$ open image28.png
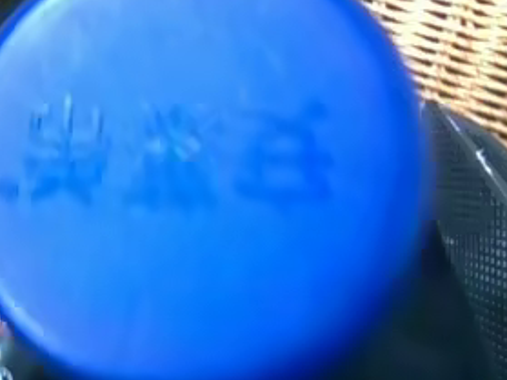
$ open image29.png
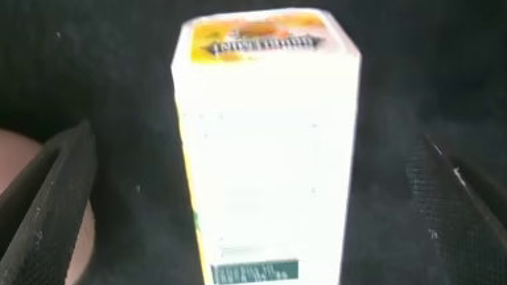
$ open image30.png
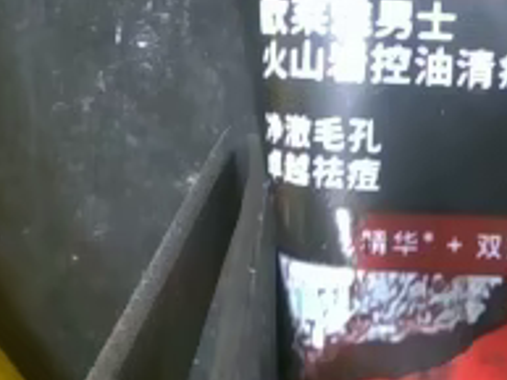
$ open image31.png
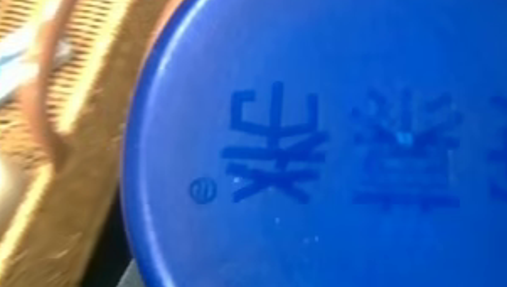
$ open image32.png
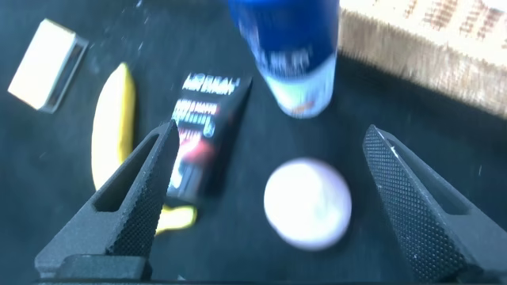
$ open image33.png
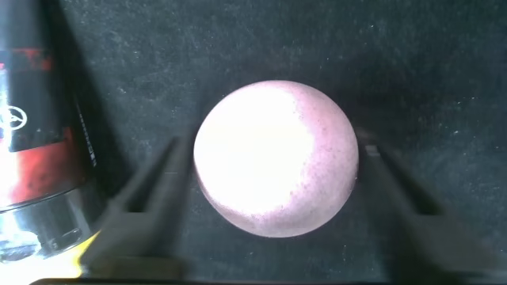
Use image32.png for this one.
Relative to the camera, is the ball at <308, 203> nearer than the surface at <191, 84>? Yep.
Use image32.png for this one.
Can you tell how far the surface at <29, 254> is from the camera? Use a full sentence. The distance between the lens and the surface at <29, 254> is 0.306 m.
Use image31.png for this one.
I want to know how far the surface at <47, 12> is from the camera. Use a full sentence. The distance between the camera and the surface at <47, 12> comes out to 0.248 m.
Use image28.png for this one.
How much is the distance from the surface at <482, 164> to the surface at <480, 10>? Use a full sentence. The distance separating the surface at <482, 164> and the surface at <480, 10> is roughly 0.151 m.
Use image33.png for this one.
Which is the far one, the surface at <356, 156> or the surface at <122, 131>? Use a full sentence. As for the surface at <356, 156> and the surface at <122, 131>, the farther away is the surface at <122, 131>.
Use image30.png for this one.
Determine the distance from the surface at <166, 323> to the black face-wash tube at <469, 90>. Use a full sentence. The segment joining the surface at <166, 323> and the black face-wash tube at <469, 90> has a length of 0.045 m.
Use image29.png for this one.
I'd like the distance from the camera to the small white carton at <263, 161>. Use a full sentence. From where the picture was taken, the small white carton at <263, 161> is about 0.100 m away.
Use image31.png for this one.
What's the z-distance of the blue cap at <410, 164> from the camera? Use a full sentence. The distance from the camera to the blue cap at <410, 164> is 0.057 m.
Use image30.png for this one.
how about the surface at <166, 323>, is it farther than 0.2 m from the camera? Nope.
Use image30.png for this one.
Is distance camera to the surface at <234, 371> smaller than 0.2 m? Yep.
